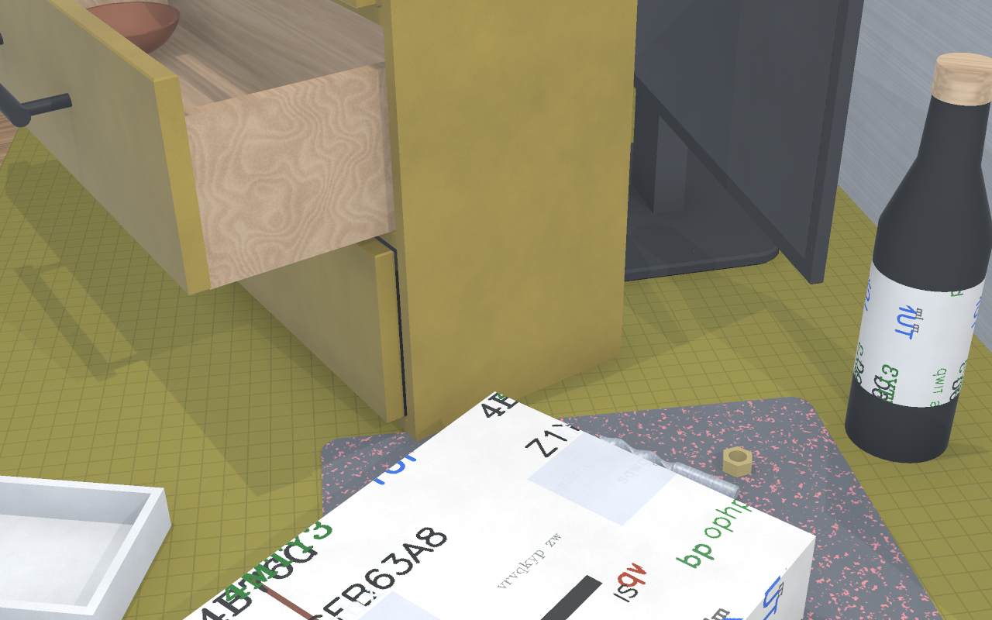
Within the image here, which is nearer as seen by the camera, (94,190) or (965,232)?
(965,232)

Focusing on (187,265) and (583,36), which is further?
(583,36)

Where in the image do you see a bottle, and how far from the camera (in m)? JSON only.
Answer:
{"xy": [926, 277], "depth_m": 0.649}

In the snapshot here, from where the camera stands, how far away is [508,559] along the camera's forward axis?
1.830 ft

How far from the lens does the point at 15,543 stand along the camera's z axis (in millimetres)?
658

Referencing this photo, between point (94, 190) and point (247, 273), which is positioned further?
point (94, 190)

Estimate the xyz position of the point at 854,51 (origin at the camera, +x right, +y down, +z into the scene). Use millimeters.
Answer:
(179, -129, 615)

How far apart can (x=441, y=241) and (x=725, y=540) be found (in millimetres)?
227

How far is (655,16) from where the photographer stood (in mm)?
874

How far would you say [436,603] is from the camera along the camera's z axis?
53.5cm

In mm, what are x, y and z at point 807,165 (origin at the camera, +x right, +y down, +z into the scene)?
(169, -78, 667)

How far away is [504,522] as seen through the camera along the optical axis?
1.901ft

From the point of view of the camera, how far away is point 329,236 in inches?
25.61

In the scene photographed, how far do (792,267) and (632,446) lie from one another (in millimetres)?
256

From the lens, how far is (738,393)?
77.3 cm

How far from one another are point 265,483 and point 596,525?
0.22m

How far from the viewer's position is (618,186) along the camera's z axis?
740mm

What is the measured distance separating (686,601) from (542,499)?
0.301 ft
